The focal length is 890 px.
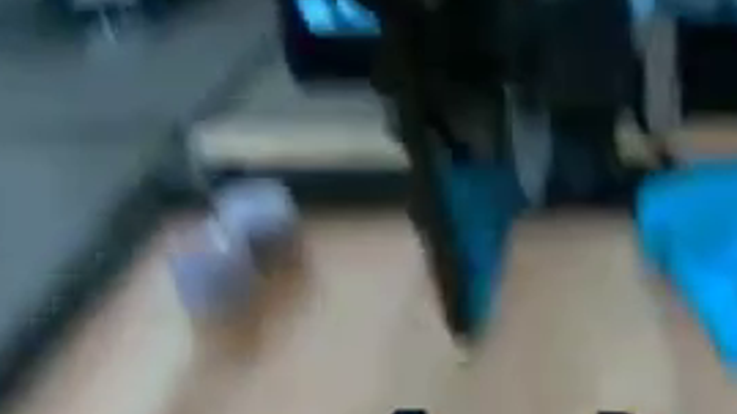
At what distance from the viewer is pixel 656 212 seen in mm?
661

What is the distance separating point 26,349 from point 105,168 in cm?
241.0

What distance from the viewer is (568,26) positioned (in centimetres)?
28.9

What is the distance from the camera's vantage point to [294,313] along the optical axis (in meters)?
0.660

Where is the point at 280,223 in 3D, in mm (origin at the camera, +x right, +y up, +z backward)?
(-68, -14, -715)

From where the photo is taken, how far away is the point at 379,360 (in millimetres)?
595

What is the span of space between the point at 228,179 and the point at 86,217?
6.398ft

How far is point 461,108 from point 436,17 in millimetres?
30

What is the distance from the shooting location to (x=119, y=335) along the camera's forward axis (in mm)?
662

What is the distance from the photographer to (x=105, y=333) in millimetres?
667

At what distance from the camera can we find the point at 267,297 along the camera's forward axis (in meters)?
0.684

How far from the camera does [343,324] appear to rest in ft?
2.102

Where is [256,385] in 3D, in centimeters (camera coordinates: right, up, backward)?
(-7.4, -11.9, -59.0)

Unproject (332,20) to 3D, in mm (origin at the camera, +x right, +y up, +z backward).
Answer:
(-13, 72, -359)

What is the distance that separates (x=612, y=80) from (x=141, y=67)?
369.6 cm

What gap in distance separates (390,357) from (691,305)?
0.706ft

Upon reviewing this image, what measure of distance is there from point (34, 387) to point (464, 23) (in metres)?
0.465

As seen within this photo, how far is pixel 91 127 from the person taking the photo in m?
3.282
